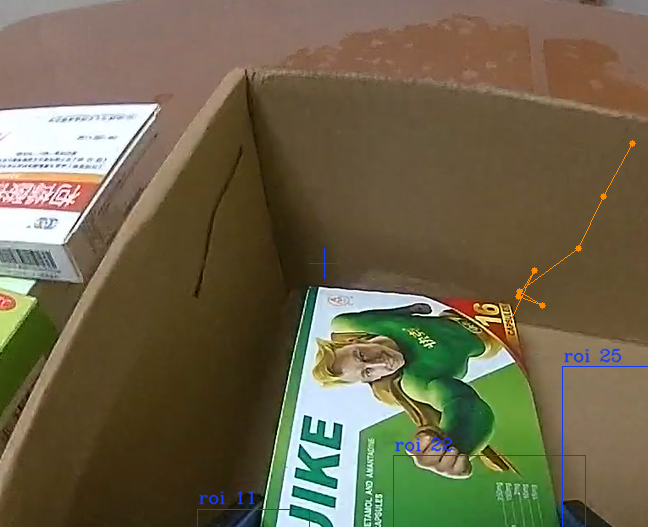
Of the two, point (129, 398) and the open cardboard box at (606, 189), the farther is the open cardboard box at (606, 189).
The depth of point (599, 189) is 7.2 inches.
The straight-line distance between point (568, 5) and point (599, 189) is 12.0 inches.
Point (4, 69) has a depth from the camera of 17.7 inches.
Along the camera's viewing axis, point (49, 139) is 9.0 inches out.
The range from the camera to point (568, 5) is 16.4 inches.
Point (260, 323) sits 8.7 inches from the camera.
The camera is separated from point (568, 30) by 15.4 inches.
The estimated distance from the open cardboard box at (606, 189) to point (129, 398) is 5.9 inches.
